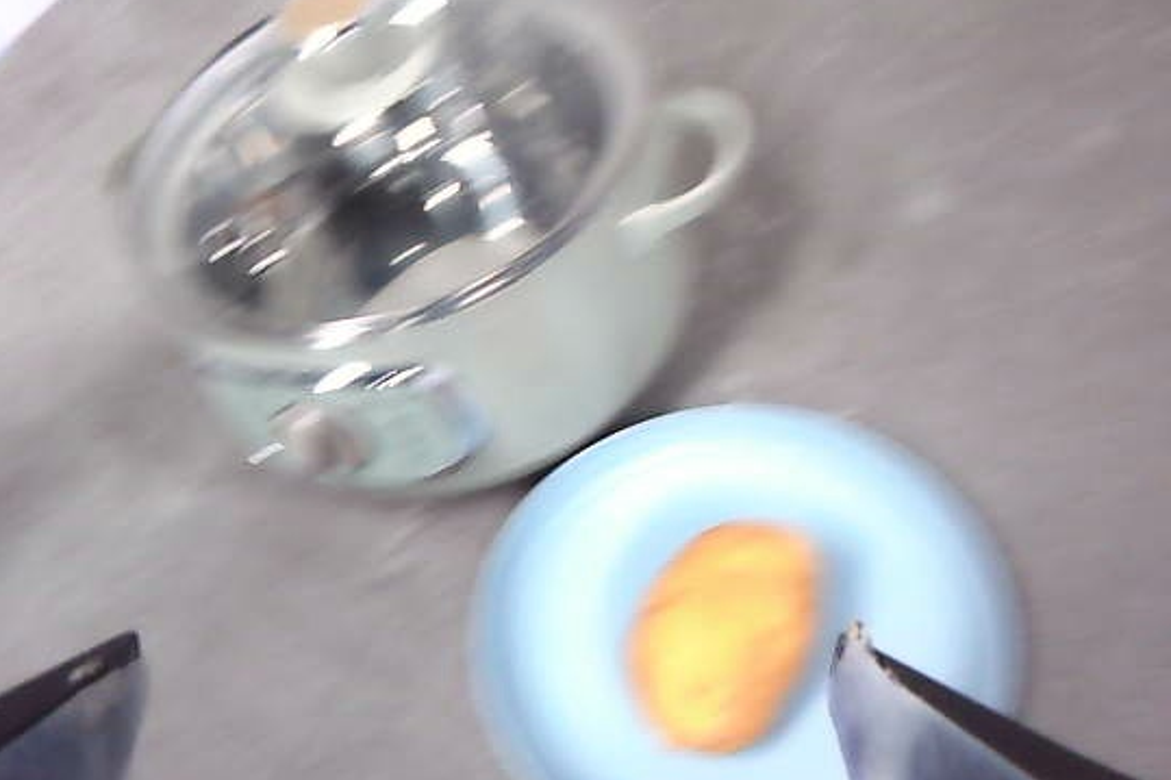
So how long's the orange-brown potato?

It's 0.087 m long.

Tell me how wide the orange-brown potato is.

The orange-brown potato: about 0.060 m.

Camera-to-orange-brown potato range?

Close to 0.346 m.

